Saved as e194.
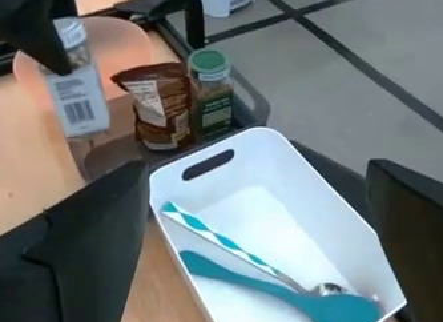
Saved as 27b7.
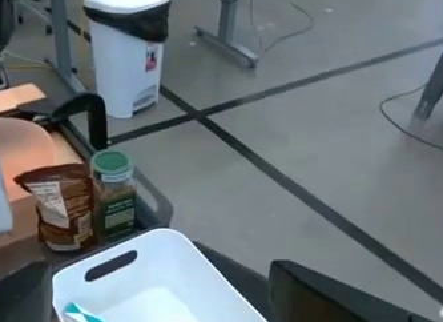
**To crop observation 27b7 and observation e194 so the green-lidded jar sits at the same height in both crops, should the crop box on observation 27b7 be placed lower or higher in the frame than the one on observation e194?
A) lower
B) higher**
A

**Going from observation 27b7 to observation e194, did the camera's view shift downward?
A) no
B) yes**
B

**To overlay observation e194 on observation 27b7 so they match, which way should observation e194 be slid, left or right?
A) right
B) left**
B

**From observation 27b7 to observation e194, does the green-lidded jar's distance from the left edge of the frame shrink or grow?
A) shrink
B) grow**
B

